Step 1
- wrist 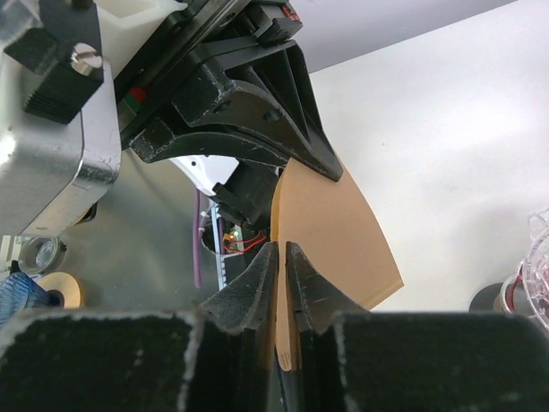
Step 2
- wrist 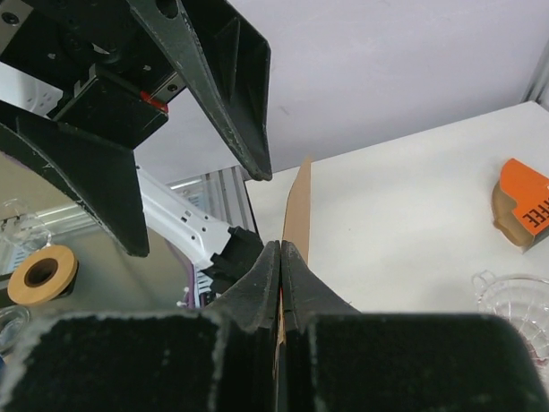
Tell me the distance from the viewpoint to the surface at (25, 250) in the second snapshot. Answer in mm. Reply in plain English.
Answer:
731 mm or so.
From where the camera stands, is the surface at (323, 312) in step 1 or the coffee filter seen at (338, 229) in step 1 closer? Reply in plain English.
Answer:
The surface at (323, 312) in step 1 is nearer the lens.
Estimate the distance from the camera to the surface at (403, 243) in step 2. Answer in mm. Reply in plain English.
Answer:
I'd estimate 614 mm.
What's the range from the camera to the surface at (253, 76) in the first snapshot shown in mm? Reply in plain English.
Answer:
It's about 142 mm away.
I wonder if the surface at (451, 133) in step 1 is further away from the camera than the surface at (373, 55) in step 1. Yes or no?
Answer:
No.
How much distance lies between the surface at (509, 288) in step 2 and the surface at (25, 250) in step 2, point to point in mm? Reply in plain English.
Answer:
~847 mm
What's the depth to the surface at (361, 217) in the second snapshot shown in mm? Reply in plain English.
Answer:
It's 664 mm away.
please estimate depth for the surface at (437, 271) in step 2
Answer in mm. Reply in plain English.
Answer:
I'd estimate 569 mm.
